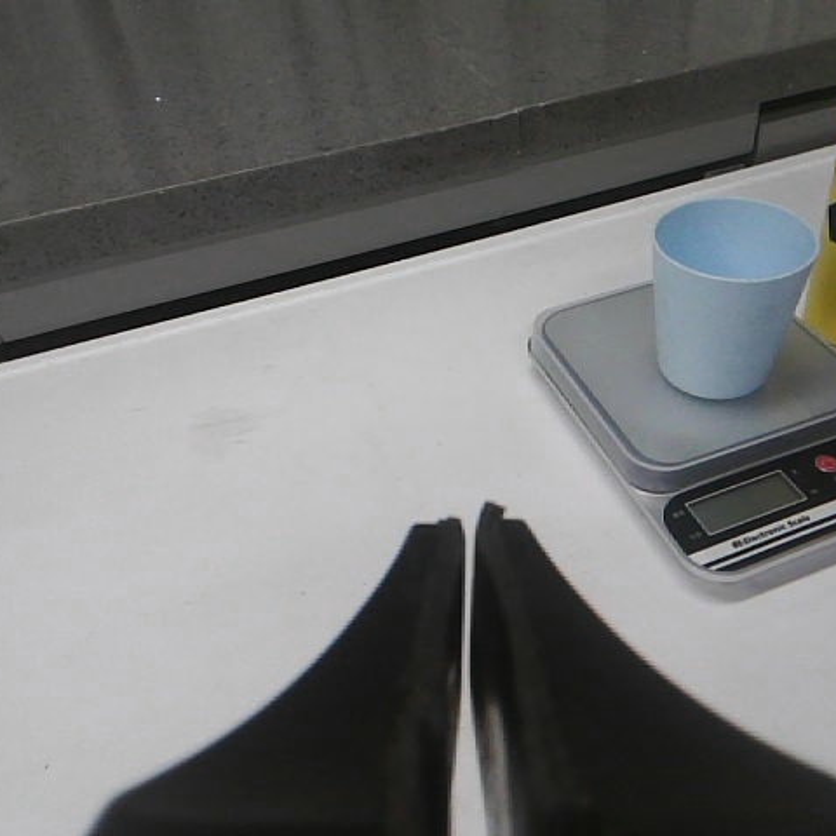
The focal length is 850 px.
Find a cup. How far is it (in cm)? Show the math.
Pixel: (734, 256)
Opposite edges: (735, 197), (735, 396)
Size in pixels = 396 − 197 = 199 px
Physical size ≈ 10.0 cm
Distance from the camera = focal length × physical size / size in pixels = 850 × 10.0 / 199 = 42.7 cm
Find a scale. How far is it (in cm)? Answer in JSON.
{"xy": [796, 474], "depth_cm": 42.5}
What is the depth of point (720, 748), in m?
0.066
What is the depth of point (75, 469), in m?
0.490
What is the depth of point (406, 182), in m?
0.599
